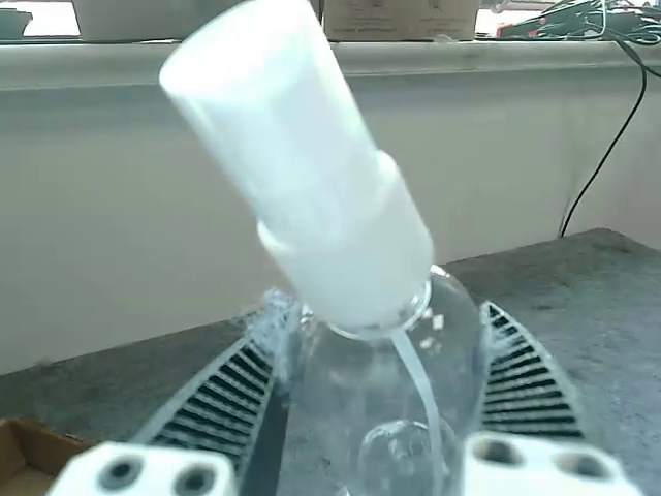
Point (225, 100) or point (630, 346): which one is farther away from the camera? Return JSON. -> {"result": "point (630, 346)"}
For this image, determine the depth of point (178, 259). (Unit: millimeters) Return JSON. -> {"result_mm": 447}
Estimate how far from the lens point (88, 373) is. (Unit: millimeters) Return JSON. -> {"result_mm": 422}
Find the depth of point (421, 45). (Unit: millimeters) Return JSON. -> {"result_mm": 437}
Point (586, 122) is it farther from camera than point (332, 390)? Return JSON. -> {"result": true}
